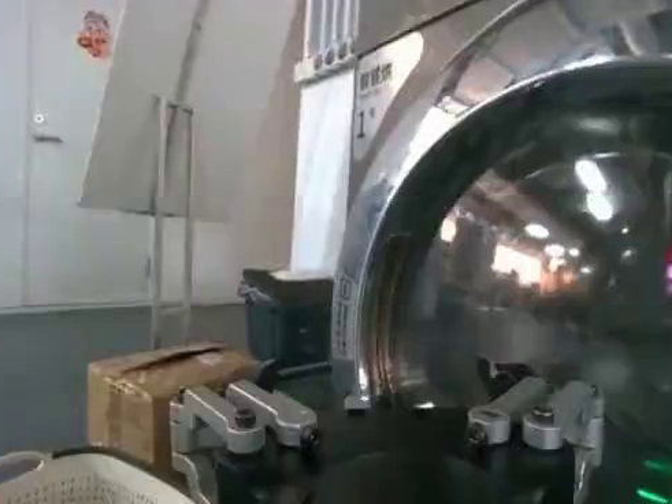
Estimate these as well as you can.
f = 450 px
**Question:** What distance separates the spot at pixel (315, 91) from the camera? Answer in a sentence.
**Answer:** The depth of the spot at pixel (315, 91) is 200.9 cm.

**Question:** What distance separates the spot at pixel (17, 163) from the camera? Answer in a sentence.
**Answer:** The depth of the spot at pixel (17, 163) is 262.3 cm.

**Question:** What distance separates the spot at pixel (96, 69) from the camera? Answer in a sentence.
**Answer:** The depth of the spot at pixel (96, 69) is 281.3 cm.

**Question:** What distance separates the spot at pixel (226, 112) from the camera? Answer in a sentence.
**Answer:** The depth of the spot at pixel (226, 112) is 153.0 cm.

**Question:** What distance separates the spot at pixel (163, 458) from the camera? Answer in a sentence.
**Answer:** The depth of the spot at pixel (163, 458) is 106.3 cm.

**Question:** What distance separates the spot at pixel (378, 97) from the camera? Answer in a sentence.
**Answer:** The depth of the spot at pixel (378, 97) is 50.3 cm.

